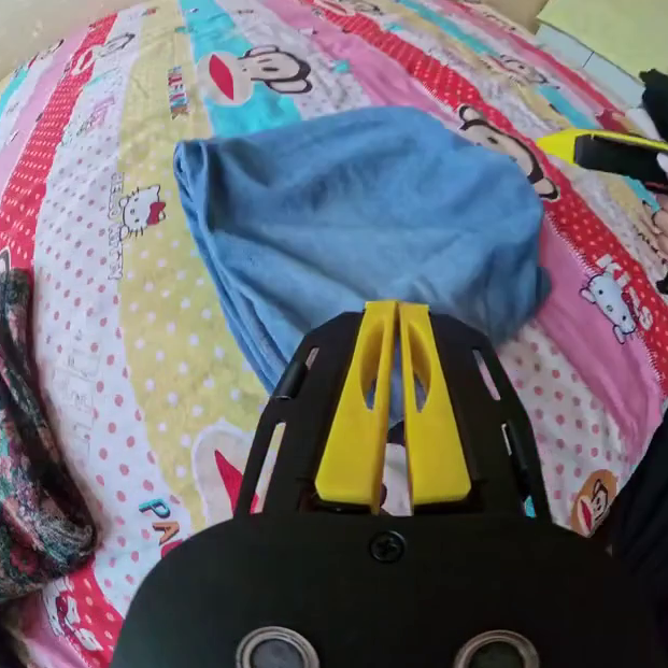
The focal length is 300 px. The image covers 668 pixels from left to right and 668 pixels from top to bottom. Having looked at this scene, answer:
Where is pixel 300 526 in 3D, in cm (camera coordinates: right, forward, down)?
(-0.8, 5.4, 3.8)

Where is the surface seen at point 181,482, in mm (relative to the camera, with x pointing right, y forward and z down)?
(-93, 159, 86)

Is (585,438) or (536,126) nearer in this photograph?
(585,438)

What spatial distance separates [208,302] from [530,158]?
0.41 m

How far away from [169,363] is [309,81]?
1.218 feet

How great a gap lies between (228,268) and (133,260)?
0.09 metres

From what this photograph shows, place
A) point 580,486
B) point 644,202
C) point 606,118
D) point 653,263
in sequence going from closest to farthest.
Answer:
1. point 580,486
2. point 653,263
3. point 644,202
4. point 606,118

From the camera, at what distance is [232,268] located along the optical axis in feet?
0.62

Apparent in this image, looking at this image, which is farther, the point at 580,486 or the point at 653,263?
the point at 653,263

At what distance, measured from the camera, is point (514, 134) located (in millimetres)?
313

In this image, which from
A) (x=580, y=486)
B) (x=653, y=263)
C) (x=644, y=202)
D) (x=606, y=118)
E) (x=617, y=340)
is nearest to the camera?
(x=580, y=486)

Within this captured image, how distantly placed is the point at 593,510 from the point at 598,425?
0.07 meters

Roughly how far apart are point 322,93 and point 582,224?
359 millimetres

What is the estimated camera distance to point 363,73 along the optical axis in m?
0.34

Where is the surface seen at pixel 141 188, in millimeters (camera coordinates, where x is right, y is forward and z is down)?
(-178, 227, -122)

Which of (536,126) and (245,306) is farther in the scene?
(536,126)

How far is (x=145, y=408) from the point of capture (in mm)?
171

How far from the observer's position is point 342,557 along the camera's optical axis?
0.157ft

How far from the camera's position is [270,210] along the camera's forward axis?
21.2 centimetres

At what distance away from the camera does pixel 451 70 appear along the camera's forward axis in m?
0.37

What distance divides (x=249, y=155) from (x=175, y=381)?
6.82 inches

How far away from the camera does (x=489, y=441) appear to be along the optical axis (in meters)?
0.07

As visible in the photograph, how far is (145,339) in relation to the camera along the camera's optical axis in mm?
185
